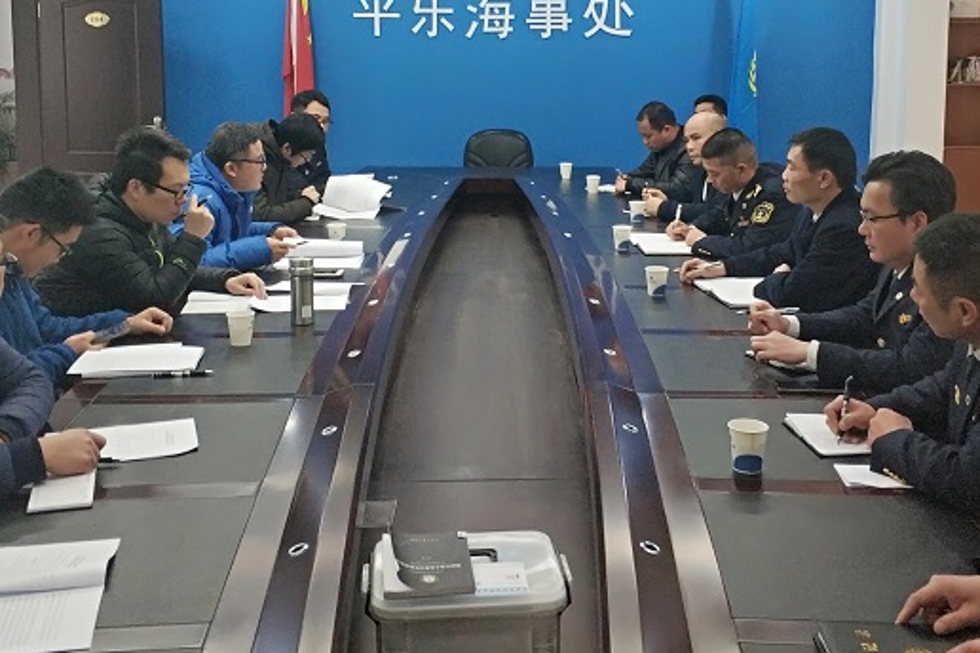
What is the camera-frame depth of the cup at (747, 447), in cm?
222.7
